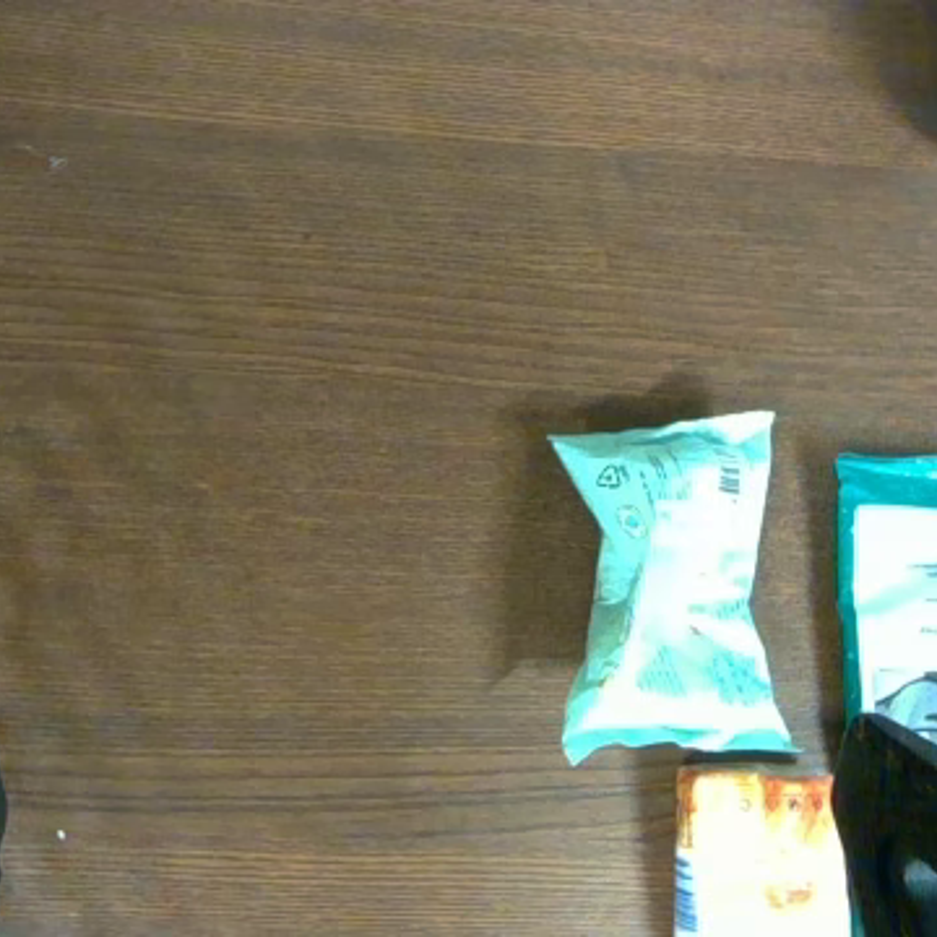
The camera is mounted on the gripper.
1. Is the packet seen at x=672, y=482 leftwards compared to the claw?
no
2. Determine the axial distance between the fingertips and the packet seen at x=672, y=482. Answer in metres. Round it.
0.19 meters
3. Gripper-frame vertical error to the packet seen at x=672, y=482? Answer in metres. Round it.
down 0.06 meters
